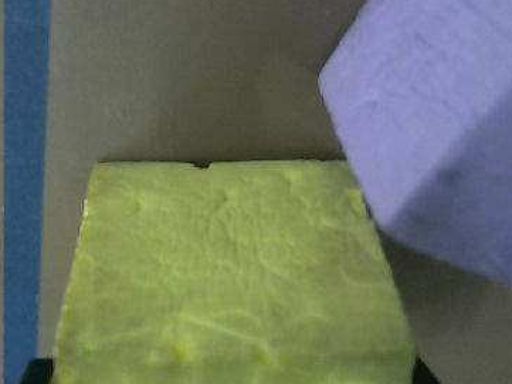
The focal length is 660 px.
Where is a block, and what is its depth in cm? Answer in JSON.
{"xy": [234, 343], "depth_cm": 10.8}
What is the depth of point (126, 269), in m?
0.124
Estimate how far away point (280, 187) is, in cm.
14.4
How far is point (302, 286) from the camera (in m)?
0.118
